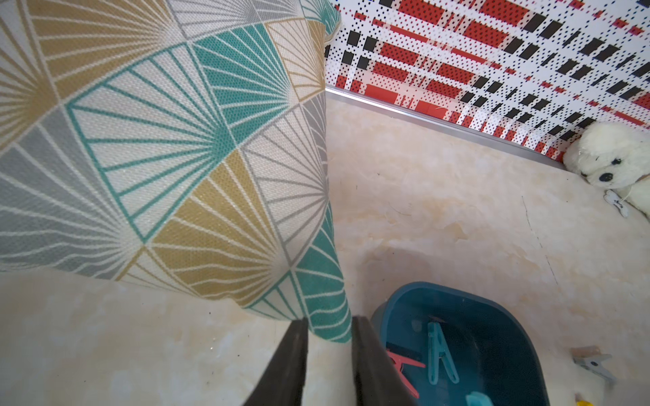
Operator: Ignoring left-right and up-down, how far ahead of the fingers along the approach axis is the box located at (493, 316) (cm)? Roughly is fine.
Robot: 11 centimetres
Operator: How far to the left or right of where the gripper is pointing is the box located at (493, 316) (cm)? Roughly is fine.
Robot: right 18 centimetres
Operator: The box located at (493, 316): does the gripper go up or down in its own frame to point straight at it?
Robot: down
